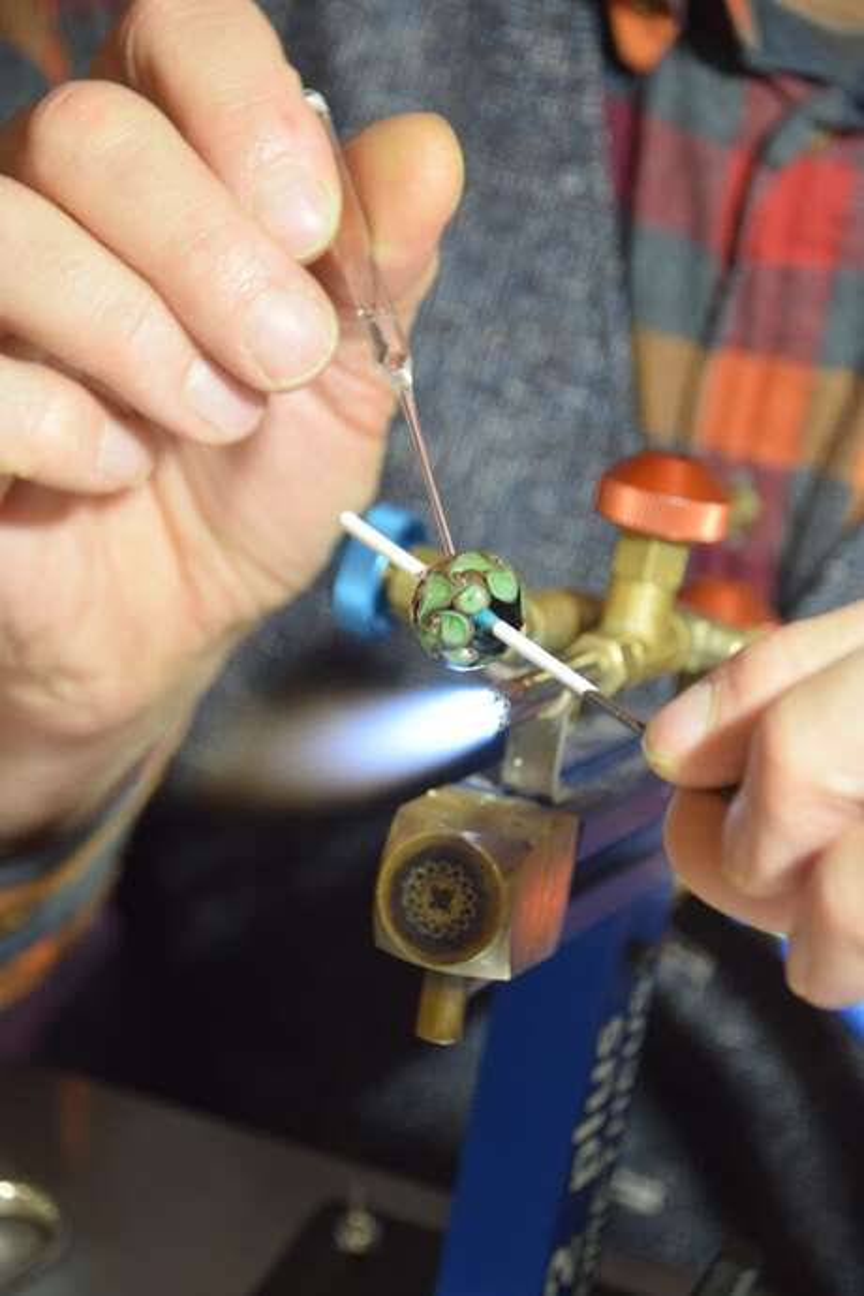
Prompt: I'd like to know the distance between the red knob at (665, 498) and the brass fitting at (472, 894).
1: 0.045 meters 2: 0.023 meters 3: 0.088 meters
Response: 3

Prompt: I'd like to know the distance between the green dotted bead at (464, 605) and the surface at (825, 945).
1: 0.146 meters 2: 0.455 meters 3: 0.083 meters 4: 0.258 meters
Response: 3

Prompt: I'd like to know the distance between the surface at (586, 778) and the surface at (836, 126).
1: 0.168 meters 2: 0.266 meters 3: 0.667 meters 4: 0.421 meters
Response: 2

Prompt: Depth check: which is nearer the camera, the red knob at (665, 498) or the surface at (836, 126)?
1: the red knob at (665, 498) 2: the surface at (836, 126)
Response: 1

Prompt: Which one is closer to the lens, the surface at (586, 778) or the surface at (759, 786), in this image?
1: the surface at (759, 786) 2: the surface at (586, 778)
Response: 1

Prompt: Need depth of the brass fitting at (472, 894) from the camera.
1: 0.280 meters 2: 0.189 meters 3: 0.416 meters
Response: 3

Prompt: The green dotted bead at (464, 605) is how far from the camera?
1: 0.413 meters 2: 0.646 meters 3: 1.012 meters
Response: 1

